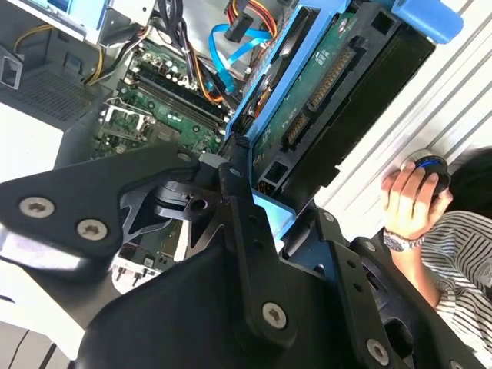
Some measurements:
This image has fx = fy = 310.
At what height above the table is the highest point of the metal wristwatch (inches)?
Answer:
approx. 2.0 in
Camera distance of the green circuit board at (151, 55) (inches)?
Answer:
approx. 16.4 in
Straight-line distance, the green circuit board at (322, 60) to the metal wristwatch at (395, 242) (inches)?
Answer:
approx. 21.9 in
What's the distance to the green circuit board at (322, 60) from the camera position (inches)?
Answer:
approx. 4.6 in
